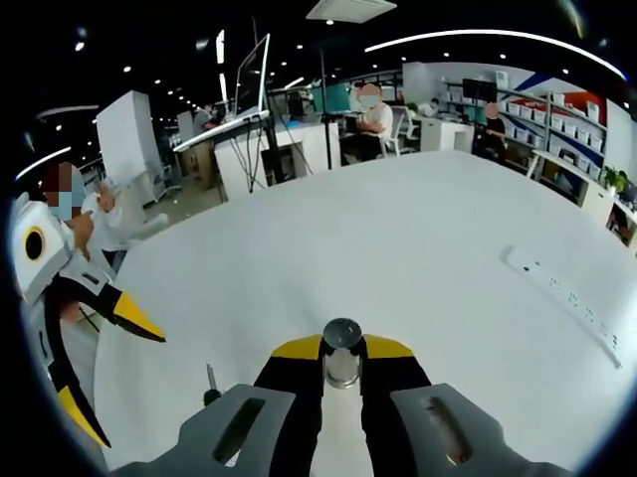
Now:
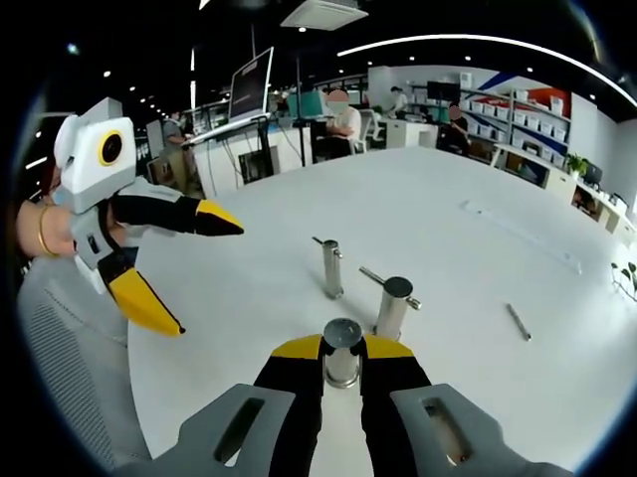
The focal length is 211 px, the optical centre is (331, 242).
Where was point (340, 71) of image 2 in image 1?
[374, 66]
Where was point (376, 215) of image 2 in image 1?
[368, 274]
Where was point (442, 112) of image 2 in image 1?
[478, 112]
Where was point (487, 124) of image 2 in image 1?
[524, 128]
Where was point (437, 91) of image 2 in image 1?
[473, 90]
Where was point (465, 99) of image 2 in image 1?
[501, 100]
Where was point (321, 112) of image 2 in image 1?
[349, 108]
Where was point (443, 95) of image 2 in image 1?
[479, 94]
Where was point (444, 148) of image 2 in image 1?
[480, 152]
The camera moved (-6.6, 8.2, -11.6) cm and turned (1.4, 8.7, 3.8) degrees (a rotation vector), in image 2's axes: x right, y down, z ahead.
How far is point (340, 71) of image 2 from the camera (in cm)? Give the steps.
In image 1: (374, 66)
Lens distortion: too large to triangulate
Estimated depth ≈ 425.7 cm
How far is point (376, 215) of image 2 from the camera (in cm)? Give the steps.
In image 1: (368, 274)
Lens distortion: small
With the camera's turn undone = (368, 274) rotated by (-1.4, -8.7, -3.8) degrees = (338, 277)
Disparity in y = 277 - 215 = 62 px
Pixels from centre = 277 - 242 = 35 px
Depth = (focal length · move down - pixels from centre · move ahead) / disparity = (211 · 8.2 - 35 · (-11.6)) / 62 = (1730.2 - (-406)) / 62 = 2136.2 / 62 = 34.5 cm
